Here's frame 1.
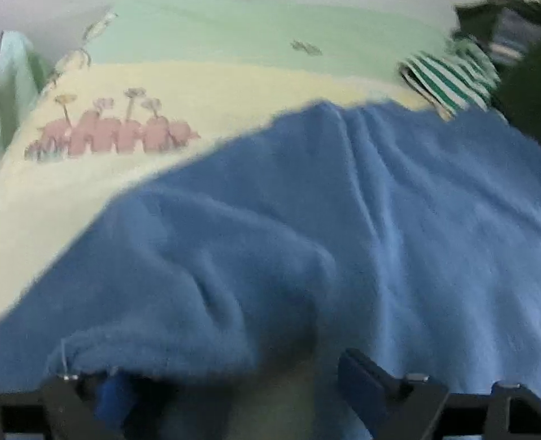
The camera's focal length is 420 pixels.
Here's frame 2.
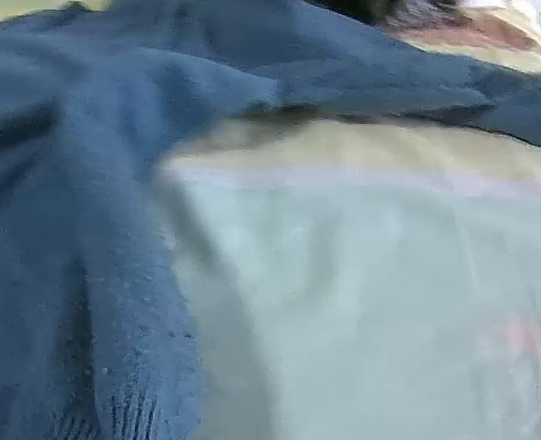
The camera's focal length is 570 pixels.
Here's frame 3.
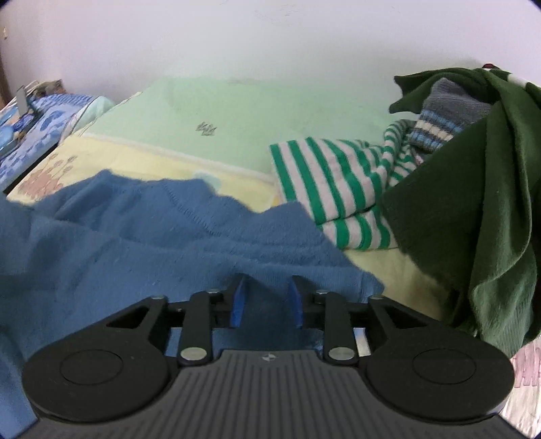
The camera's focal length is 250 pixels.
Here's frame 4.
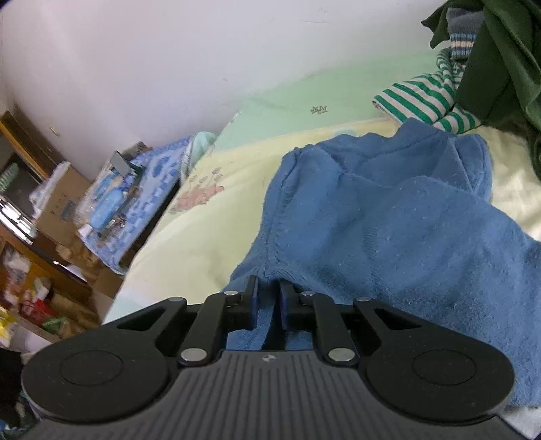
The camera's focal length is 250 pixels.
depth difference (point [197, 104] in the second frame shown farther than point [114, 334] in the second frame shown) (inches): 6.3
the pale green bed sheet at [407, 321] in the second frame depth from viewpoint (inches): 9.4
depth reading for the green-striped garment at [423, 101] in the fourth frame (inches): 9.7
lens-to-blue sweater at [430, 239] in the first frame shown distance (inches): 10.0
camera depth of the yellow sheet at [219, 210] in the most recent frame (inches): 13.7
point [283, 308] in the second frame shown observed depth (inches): 9.8
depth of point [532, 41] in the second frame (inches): 17.1
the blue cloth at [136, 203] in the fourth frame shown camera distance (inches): 24.1
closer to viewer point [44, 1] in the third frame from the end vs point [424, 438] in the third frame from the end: point [424, 438] in the third frame from the end
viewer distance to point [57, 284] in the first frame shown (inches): 7.2
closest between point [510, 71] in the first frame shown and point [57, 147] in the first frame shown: point [57, 147] in the first frame shown
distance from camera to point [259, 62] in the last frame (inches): 20.3
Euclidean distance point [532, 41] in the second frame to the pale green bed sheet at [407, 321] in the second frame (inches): 12.7
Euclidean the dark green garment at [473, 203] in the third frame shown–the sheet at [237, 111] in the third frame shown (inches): 12.5
